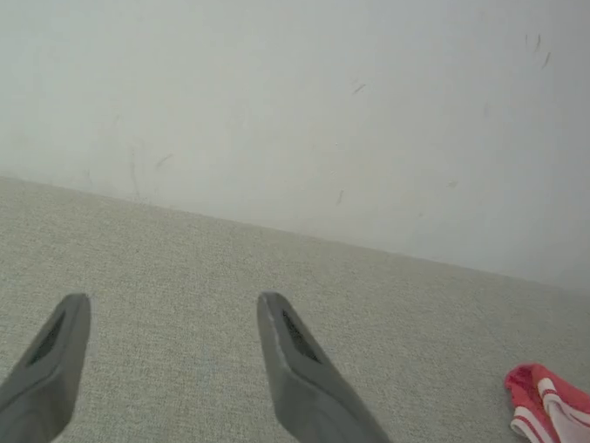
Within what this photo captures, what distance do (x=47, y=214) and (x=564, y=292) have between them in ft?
1.669

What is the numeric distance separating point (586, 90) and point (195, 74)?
424mm

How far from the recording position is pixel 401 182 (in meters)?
0.563

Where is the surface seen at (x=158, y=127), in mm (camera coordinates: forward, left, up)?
(490, 159, 112)

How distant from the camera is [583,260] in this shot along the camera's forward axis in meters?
0.652

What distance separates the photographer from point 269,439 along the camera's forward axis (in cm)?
20.6

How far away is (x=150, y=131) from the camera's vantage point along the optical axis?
491mm

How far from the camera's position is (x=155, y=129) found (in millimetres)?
491

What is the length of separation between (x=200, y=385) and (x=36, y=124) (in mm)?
413

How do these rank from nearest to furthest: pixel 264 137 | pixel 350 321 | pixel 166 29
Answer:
pixel 350 321 < pixel 166 29 < pixel 264 137

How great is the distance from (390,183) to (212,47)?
0.866 ft

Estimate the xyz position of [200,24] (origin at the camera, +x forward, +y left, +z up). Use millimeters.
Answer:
(447, 97, 206)

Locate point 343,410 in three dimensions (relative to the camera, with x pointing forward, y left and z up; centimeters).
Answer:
(7.5, -0.8, -3.2)

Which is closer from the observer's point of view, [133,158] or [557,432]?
[557,432]

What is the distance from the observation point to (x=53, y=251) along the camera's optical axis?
0.287 meters

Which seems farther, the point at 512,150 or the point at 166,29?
the point at 512,150

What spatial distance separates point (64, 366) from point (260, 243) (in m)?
0.323

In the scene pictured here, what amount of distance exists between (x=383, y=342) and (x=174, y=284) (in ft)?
0.482

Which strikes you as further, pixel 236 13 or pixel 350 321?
pixel 236 13

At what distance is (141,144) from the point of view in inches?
19.54

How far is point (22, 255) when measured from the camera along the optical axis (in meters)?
0.273

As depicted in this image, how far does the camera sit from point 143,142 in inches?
19.51

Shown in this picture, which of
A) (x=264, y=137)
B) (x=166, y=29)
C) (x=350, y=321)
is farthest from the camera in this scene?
(x=264, y=137)
